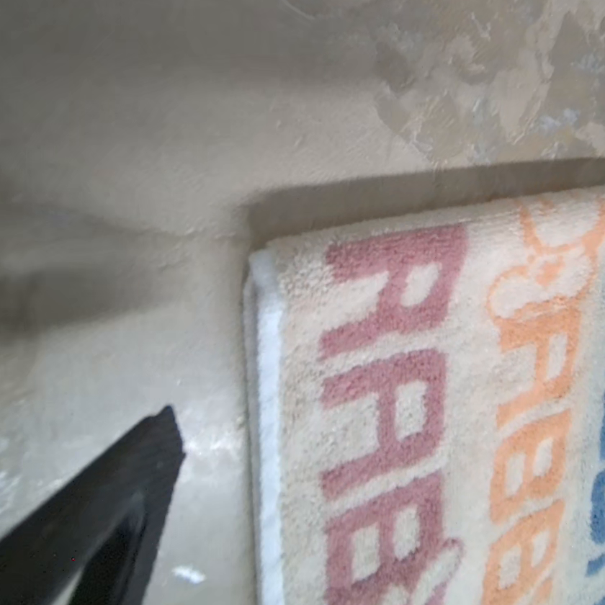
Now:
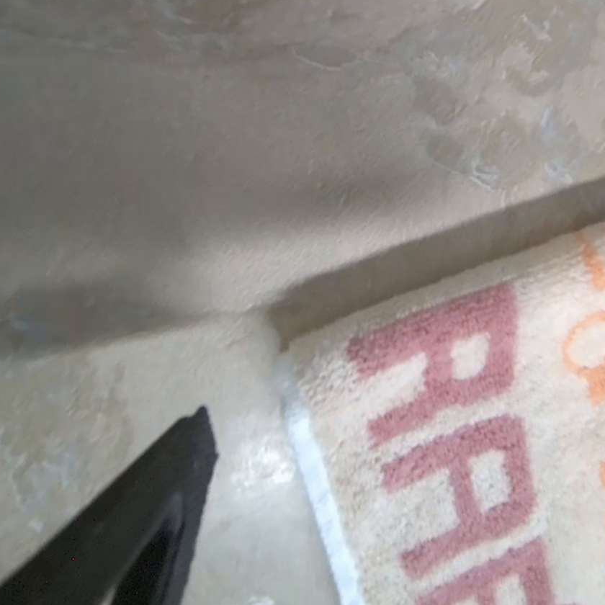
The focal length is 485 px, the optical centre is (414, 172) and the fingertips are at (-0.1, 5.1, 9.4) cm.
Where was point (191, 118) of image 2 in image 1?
[165, 29]
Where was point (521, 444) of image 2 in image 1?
[441, 378]
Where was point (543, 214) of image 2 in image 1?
[465, 189]
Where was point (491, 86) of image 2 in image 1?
[439, 67]
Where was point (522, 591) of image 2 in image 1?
[417, 522]
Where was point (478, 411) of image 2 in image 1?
[413, 341]
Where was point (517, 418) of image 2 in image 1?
[442, 353]
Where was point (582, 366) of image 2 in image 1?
[497, 315]
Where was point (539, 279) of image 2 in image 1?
[486, 226]
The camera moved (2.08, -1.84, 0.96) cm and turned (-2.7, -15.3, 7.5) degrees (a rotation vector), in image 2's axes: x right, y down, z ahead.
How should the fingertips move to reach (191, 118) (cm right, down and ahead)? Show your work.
Same point in image 1: (165, 29)
Lens distortion: small
Without the rotation = (165, 29) rotated by (2.7, 15.3, -7.5) degrees = (294, 42)
Disparity in x = 294 - 191 = 103 px
Pixels from centre = 294 - 414 = -120 px
Depth = (focal length * move right - pixels from centre * move ahead) / disparity = (485 * 2.08 - (-120) * 0.96) / 103 = (1008.8 - (-115.2)) / 103 = 1124 / 103 = 10.9 cm
Right of the camera = (x - centre x) * depth / focal length = (191 - 414) * 10.9 / 485 = -5.0 cm
Down from the camera = (y - centre y) * depth / focal length = (118 - 172) * 10.9 / 485 = -1.2 cm
Offset = (right, down, depth) - fingertips = (-5.0, -1.2, 10.9) - (-0.1, 5.1, 9.4) = (-4.9, -6.3, 1.5) cm
If I closed now, would that point be between the fingertips? no
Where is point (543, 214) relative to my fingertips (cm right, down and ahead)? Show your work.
Same point in image 1: (465, 189)
Lens distortion: small
Without the rotation = (465, 189) rotated by (2.7, 15.3, -7.5) degrees = (603, 150)
Disparity in y = 150 - 214 = -64 px
Pixels from centre = 150 - 172 = -22 px
Depth = (focal length * move down - pixels from centre * move ahead) / disparity = (485 * (-1.84) - (-22) * 0.96) / (-64) = (-892.4 - (-21.12)) / (-64) = -871.28 / (-64) = 13.6 cm
Right of the camera = (x - centre x) * depth / focal length = (543 - 414) * 13.6 / 485 = 3.6 cm
Down from the camera = (y - centre y) * depth / focal length = (214 - 172) * 13.6 / 485 = 1.2 cm
Offset = (right, down, depth) - fingertips = (3.6, 1.2, 13.6) - (-0.1, 5.1, 9.4) = (3.7, -3.9, 4.2) cm
If I closed now, would that point be between the fingertips? no
